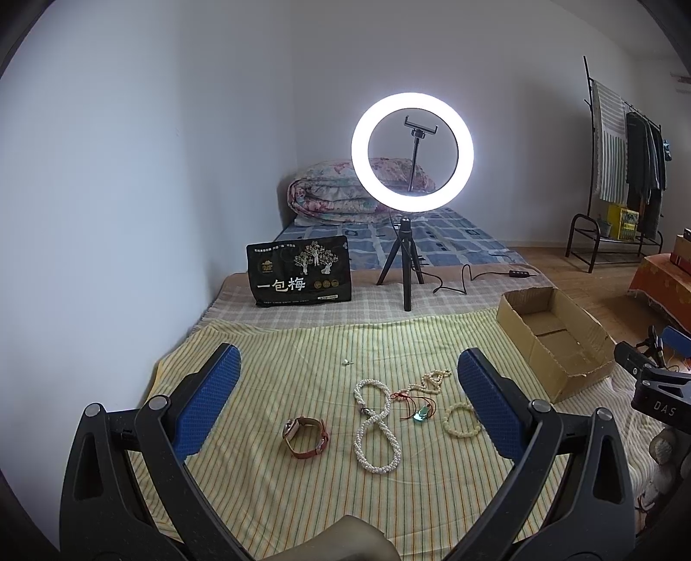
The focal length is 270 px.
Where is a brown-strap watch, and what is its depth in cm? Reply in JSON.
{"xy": [291, 427], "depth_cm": 29.5}
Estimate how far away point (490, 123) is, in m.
1.461
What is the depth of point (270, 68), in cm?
96.5
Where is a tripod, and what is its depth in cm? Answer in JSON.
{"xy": [404, 242], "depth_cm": 58.8}
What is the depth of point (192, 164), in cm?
52.0
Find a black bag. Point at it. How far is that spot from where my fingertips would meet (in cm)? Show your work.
Where the fingertips would meet: pixel (345, 341), depth ≈ 13.1 cm
Black bag: pixel (291, 271), depth ≈ 59.4 cm
Forward = object depth - fingertip depth = 59.4 - 13.1 = 46.3 cm
Right of the fingertips ≈ -12.3 cm
Down from the fingertips ≈ -3.6 cm
Total distance = sqrt(forward^2 + right^2 + down^2) = sqrt(46.3^2 + (-12.3)^2 + (-3.6)^2) = 48.0 cm
